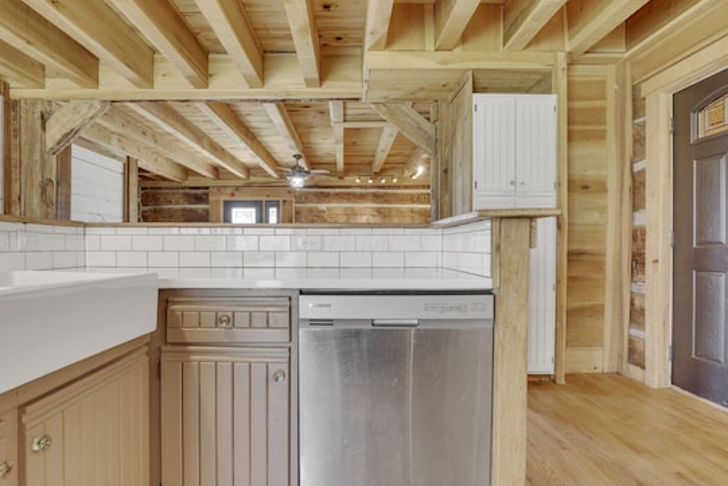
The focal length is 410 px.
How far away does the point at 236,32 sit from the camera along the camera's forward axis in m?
1.96

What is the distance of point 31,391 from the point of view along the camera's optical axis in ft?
2.91

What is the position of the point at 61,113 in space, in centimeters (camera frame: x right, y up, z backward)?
(-186, 79, -240)

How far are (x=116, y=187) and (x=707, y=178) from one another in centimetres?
497

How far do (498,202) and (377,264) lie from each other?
30.2 inches

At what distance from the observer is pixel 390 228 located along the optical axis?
2.10 meters

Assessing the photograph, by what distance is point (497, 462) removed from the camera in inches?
54.6

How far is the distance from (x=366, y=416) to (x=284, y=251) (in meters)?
0.98

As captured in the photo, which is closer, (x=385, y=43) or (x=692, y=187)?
(x=385, y=43)

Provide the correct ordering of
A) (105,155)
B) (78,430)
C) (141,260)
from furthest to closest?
(105,155)
(141,260)
(78,430)

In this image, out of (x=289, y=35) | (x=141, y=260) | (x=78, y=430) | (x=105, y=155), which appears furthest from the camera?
(x=105, y=155)

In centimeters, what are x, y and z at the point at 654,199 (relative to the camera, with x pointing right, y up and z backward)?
(193, 29, -285)

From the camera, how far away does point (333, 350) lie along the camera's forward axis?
136cm

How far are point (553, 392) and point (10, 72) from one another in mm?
3762

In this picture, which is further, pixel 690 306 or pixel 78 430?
pixel 690 306

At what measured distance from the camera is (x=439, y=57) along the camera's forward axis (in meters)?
2.22

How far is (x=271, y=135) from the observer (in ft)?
15.5

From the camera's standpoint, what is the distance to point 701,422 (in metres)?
2.35

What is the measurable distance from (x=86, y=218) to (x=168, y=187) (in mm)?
2945

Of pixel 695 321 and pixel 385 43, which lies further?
pixel 695 321

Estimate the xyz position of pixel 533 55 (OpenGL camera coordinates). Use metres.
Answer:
(0.93, 1.04, -2.33)

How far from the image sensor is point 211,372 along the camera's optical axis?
1.35 metres

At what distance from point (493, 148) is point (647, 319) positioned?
1.72 m
